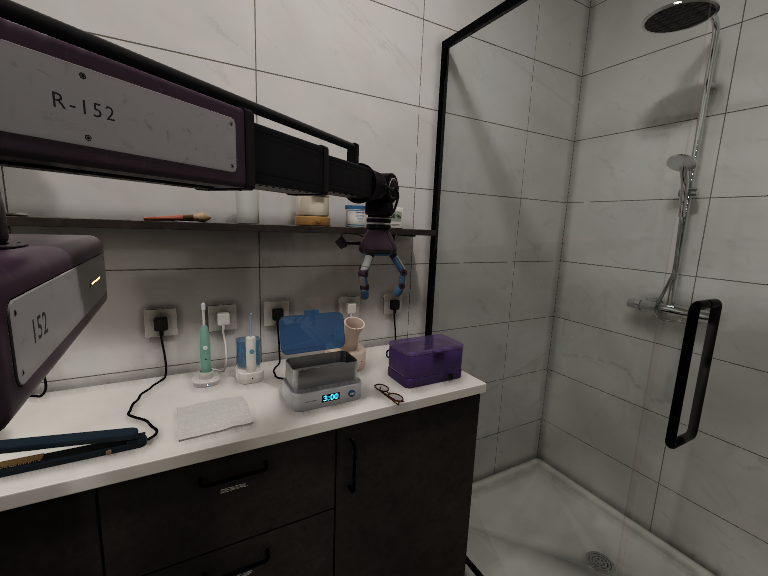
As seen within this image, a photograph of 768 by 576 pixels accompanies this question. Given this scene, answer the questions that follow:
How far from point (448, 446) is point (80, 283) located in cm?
108.8

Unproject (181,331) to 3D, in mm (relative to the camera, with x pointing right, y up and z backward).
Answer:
(-624, -134, -1151)

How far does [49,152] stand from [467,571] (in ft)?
5.722

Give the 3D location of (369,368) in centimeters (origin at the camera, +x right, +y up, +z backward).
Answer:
(-4.9, -27.3, -126.8)

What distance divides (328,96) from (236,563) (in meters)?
1.357

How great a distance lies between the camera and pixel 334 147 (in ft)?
4.221

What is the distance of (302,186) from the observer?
1.867 ft

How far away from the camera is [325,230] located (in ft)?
3.751

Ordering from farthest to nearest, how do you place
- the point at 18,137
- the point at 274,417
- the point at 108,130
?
the point at 274,417
the point at 108,130
the point at 18,137

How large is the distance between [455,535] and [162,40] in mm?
1744

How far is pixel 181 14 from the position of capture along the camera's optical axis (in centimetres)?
102.1

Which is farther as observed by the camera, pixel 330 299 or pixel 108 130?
pixel 330 299

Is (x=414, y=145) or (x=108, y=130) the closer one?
(x=108, y=130)

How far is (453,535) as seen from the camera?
1259 mm

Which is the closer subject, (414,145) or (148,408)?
(148,408)

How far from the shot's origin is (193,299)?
1.152m

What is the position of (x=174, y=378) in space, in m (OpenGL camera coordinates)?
(-0.634, -0.274, -1.131)

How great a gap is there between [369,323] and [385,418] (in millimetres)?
490

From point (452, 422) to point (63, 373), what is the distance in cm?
111.9

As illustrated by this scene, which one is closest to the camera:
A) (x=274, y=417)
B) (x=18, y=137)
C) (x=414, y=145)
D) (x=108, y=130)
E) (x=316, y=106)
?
(x=18, y=137)

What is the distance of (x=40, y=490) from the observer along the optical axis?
666mm

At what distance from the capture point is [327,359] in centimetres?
110.3

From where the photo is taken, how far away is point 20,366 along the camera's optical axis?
20.4 centimetres
